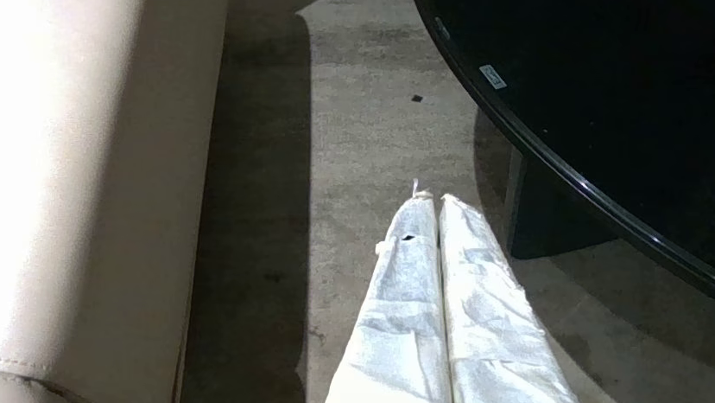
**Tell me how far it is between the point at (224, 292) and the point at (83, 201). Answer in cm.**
Approximately 43 cm.

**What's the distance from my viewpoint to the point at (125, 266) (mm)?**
Roughly 423 mm.

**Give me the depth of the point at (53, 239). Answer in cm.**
It's about 36 cm away.

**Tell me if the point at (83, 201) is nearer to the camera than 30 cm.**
no

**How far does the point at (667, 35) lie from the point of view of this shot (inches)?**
The depth is 18 in.

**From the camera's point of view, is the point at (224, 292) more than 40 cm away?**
yes

